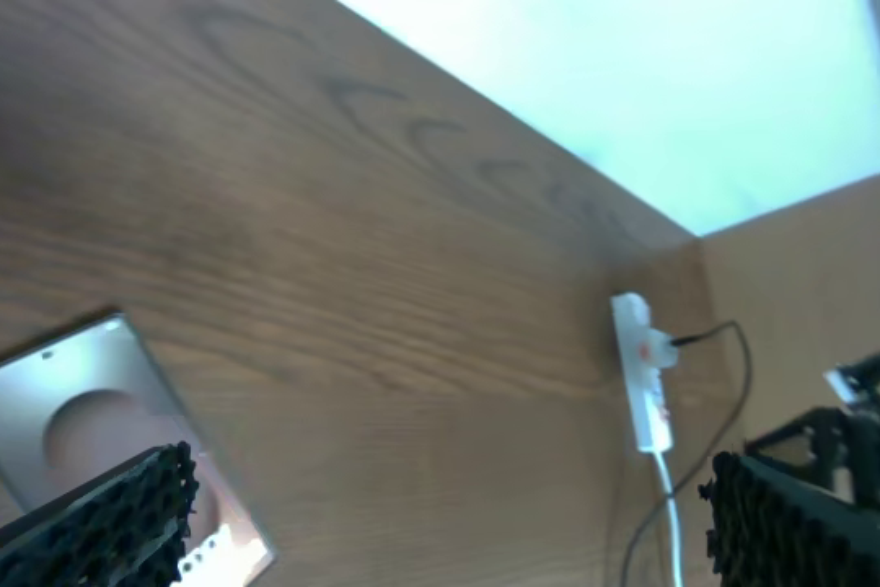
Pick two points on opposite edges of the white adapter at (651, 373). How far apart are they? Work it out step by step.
Physical size ~ 20.4 cm
Endpoints: (638, 296), (665, 450)
Size in the image = sqrt((665 - 638)**2 + (450 - 296)**2) = 156 px
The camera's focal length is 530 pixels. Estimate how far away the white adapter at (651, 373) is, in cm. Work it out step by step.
Depth = focal length * physical size / size in the image = 530 * 20.4 / 156 = 69.3 cm
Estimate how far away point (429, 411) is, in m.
0.432
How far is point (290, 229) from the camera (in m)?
0.380
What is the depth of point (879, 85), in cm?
69.5
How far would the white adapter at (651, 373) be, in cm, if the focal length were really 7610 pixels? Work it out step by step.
Depth = focal length * physical size / size in the image = 7610 * 20.4 / 156 = 995.2 cm
